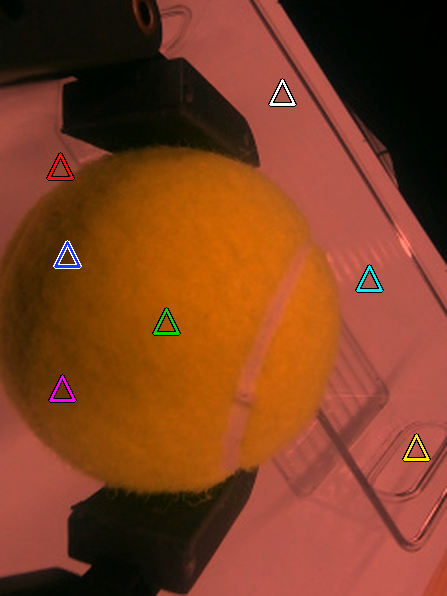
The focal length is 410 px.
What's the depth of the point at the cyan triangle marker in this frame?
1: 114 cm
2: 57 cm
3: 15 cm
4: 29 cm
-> 4
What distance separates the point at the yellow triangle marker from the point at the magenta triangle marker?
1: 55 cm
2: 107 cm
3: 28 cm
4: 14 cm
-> 3
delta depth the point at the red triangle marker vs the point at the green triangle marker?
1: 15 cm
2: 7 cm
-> 1
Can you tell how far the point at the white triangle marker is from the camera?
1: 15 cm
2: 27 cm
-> 2
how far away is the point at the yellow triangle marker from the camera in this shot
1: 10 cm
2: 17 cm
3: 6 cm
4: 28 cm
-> 4
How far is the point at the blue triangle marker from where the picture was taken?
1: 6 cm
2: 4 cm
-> 1
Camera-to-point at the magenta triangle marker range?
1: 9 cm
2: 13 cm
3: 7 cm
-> 3
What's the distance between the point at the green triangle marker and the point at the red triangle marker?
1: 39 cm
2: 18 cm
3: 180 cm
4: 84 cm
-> 2
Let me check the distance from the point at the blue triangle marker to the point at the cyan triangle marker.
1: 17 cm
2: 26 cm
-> 2
